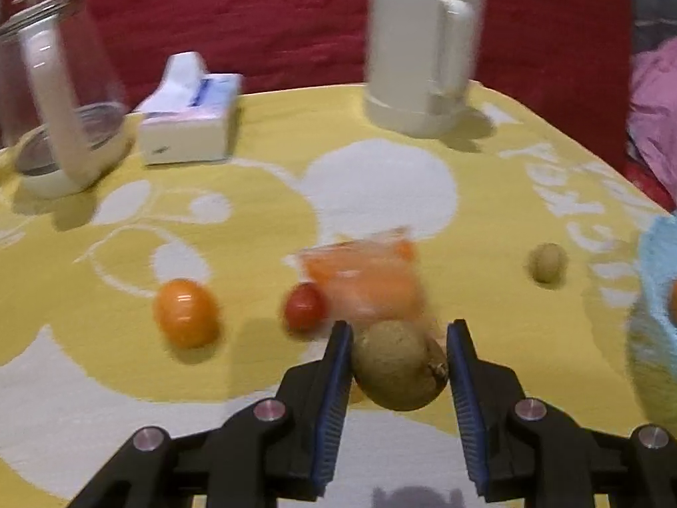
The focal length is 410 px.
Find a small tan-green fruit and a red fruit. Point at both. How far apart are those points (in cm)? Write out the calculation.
Small tan-green fruit: at (398, 366), depth: about 11.0 cm
Red fruit: at (305, 309), depth: about 22.3 cm
Offset in the image plane: about 5.3 cm
Depth offset = 22.3 - 11.0 = 11.3 cm
Distance = sqrt(offset in the image plane^2 + depth offset^2) = sqrt(5.3^2 + 11.3^2) = 12.5 cm
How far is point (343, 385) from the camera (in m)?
0.100
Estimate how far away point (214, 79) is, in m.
0.409
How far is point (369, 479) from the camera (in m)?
0.166
